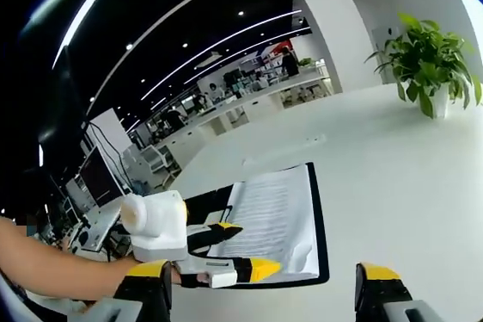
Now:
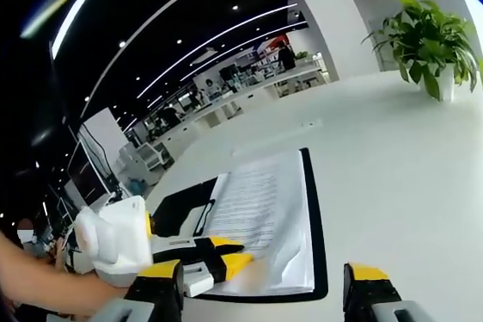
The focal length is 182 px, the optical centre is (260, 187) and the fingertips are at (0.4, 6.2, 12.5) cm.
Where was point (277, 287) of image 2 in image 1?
[289, 274]
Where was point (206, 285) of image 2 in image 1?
[229, 278]
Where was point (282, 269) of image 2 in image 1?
[294, 261]
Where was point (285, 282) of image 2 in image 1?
[296, 271]
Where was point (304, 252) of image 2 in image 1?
[312, 248]
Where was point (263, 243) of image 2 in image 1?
[277, 240]
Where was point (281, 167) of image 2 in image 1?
[290, 179]
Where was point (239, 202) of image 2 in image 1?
[254, 208]
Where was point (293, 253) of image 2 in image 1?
[305, 250]
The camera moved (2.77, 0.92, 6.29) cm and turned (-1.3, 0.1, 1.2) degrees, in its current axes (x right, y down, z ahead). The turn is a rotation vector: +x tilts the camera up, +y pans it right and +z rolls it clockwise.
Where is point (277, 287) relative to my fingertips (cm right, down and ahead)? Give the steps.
Match in image 1: (289, 274)
Lens distortion: significant, but it mostly cancels in the depth
Corrected for the turn = (289, 274) rotated by (1.3, -0.1, -1.2) degrees = (290, 268)
Shift in y = 268 - 287 = -19 px
Pixels from centre = 268 - 187 = 81 px
Depth = (focal length * move down - pixels from centre * move ahead) / shift = (182 * 0.92 - 81 * 6.29) / (-19) = (167.44 - 509.49) / (-19) = -342.05 / (-19) = 18.0 cm
Right of the camera ~ 1.9 cm
Down from the camera ~ 11.1 cm
Offset = (right, down, depth) - fingertips = (1.9, 11.1, 18.0) - (0.4, 6.2, 12.5) = (1.5, 4.9, 5.5) cm
Is that point where the fingertips would close? no
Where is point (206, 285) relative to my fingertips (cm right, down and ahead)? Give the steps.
Match in image 1: (229, 278)
Lens distortion: too large to triangulate
Depth by eye ~ 16.5 cm
Right of the camera ~ -5.6 cm
Down from the camera ~ 10.3 cm
Offset = (right, down, depth) - fingertips = (-5.6, 10.3, 16.5) - (0.4, 6.2, 12.5) = (-6.0, 4.1, 4.0) cm
Is that point where the fingertips would close? no
